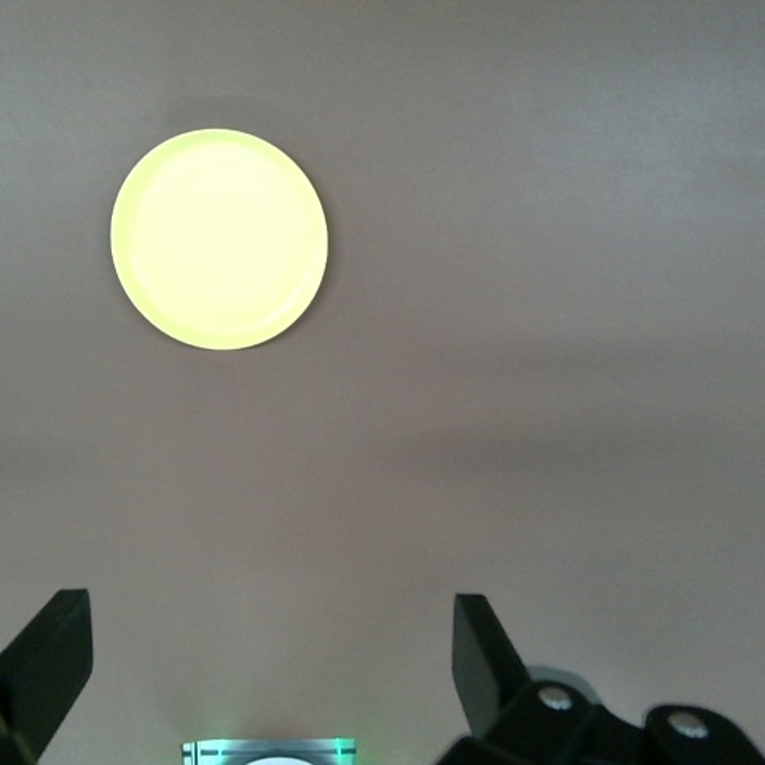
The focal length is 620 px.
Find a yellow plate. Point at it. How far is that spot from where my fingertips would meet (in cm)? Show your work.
Where the fingertips would meet: pixel (279, 609), depth ≈ 16.4 cm
Yellow plate: pixel (217, 223), depth ≈ 53.7 cm
Forward = object depth - fingertip depth = 53.7 - 16.4 = 37.3 cm
Right of the fingertips ≈ -7.8 cm
Down from the fingertips ≈ -20.0 cm
Total distance = √(forward² + right² + down²) = √(37.3² + (-7.8)² + (-20.0)²) = 43.0 cm
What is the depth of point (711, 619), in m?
0.667
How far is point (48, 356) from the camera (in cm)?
56.6
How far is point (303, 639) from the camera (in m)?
0.658
